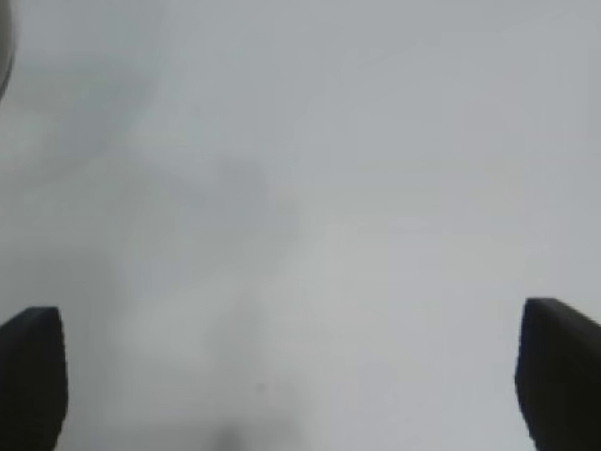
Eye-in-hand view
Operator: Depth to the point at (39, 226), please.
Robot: 35.6 centimeters.
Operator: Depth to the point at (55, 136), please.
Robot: 38.2 centimeters.
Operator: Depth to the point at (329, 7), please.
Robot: 43.1 centimeters.
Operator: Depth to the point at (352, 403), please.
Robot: 31.6 centimeters.
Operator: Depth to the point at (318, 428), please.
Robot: 31.0 centimeters.
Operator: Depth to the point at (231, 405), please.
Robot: 31.4 centimeters.
